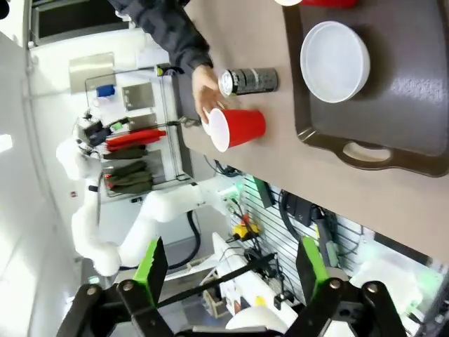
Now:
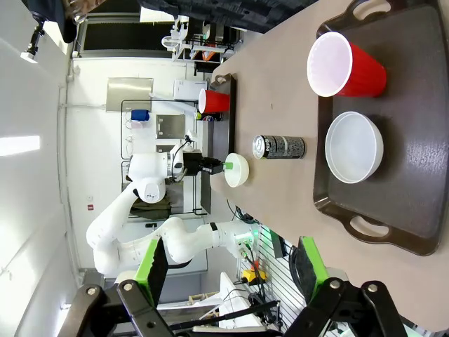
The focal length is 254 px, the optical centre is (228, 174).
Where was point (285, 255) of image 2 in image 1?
[274, 203]
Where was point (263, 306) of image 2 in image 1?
[260, 261]
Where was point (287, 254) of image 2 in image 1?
[276, 202]
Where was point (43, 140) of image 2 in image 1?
[14, 138]
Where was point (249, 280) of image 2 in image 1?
[241, 236]
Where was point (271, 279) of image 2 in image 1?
[263, 231]
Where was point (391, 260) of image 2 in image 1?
[398, 188]
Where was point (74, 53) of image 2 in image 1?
[30, 43]
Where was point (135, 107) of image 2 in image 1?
[99, 83]
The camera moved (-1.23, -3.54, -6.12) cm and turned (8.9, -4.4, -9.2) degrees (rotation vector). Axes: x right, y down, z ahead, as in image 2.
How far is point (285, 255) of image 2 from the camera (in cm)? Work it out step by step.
In image 1: (274, 203)
Lens distortion: small
Corrected for the turn = (274, 203) rotated by (-8.9, 4.4, 9.2) degrees = (288, 254)
Shift in x = 288 - 285 = 3 px, too small to triangulate
Depth by eye ≈ 90.5 cm
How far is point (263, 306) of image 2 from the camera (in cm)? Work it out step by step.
In image 1: (260, 261)
Lens distortion: too large to triangulate
Depth by eye ≈ 82.1 cm
